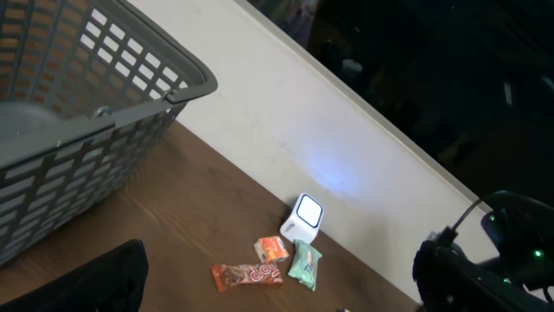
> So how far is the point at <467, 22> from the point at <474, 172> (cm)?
approximately 40.1 cm
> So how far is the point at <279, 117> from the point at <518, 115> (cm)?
approximately 63.3 cm
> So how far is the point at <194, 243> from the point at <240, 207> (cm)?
approximately 18.6 cm
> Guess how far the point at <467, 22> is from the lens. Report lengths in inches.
approximately 26.6 in
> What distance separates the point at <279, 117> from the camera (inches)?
approximately 30.6 in
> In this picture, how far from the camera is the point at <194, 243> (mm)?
approximately 534 mm
